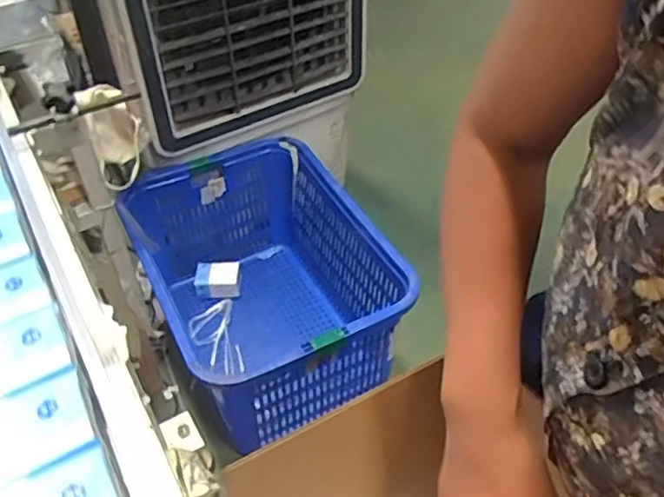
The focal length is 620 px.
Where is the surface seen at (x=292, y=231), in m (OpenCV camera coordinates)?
(-0.124, -0.053, 1.934)

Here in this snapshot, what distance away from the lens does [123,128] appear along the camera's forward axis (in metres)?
1.362

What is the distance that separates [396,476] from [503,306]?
0.208 meters

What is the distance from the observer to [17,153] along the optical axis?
0.780 metres

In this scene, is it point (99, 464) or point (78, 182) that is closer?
point (99, 464)

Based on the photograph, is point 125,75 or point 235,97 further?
point 235,97

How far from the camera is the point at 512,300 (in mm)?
419

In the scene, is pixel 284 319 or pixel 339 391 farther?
pixel 284 319

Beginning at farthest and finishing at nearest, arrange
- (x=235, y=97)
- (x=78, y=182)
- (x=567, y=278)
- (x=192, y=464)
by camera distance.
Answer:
(x=235, y=97)
(x=78, y=182)
(x=192, y=464)
(x=567, y=278)

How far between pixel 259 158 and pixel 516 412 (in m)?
1.456

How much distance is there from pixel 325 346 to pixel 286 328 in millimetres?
515

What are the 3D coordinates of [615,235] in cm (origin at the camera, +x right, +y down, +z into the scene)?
(12.1, -0.6, 26.3)

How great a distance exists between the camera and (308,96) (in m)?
1.786

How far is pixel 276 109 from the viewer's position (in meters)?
1.734

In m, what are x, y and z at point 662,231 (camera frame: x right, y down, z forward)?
(0.127, -0.006, 0.236)

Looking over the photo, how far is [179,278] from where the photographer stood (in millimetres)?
1801

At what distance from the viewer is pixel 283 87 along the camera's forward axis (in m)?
1.735

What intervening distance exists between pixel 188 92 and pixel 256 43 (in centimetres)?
22.4

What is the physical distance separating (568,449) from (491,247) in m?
0.151

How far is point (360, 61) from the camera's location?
185.5 centimetres

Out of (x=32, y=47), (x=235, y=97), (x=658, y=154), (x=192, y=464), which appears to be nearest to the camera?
(x=658, y=154)

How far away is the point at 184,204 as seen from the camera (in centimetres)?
170.0

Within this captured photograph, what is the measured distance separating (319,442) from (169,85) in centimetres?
124.3
